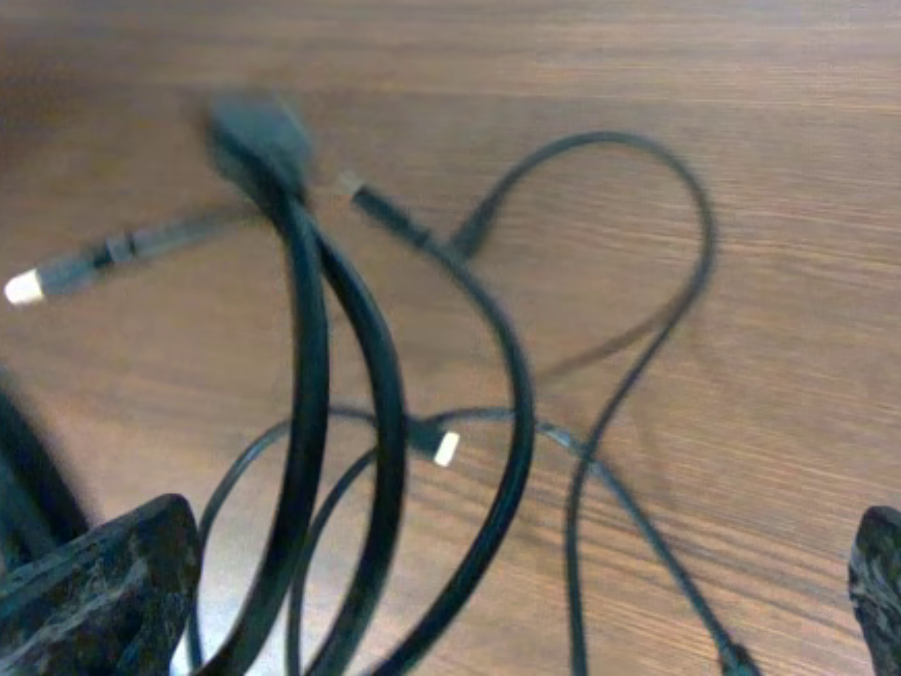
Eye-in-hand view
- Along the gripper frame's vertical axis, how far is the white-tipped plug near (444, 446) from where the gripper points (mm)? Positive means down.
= 167
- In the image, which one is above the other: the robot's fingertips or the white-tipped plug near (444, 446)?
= the white-tipped plug near (444, 446)
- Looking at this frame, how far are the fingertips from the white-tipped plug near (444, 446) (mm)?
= 301
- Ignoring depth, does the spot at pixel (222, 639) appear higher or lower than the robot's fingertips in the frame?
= lower
